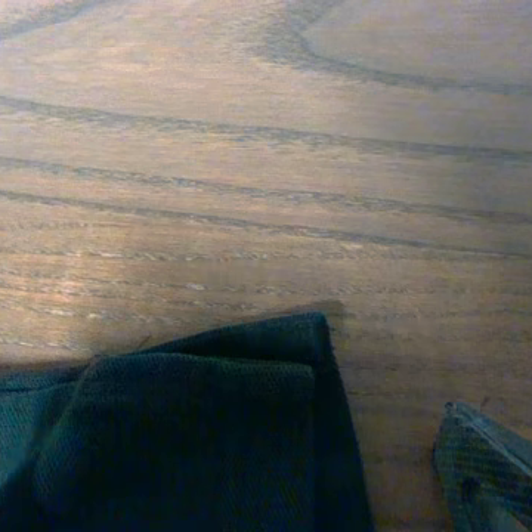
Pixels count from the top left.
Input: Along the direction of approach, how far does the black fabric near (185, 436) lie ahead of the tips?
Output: 0.3 in
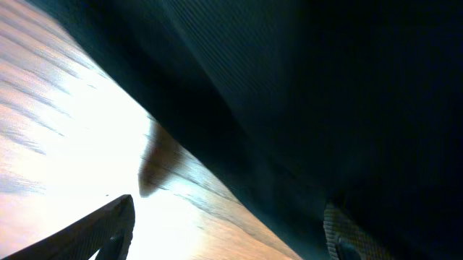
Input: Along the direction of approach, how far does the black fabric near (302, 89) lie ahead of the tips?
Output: 0.4 in
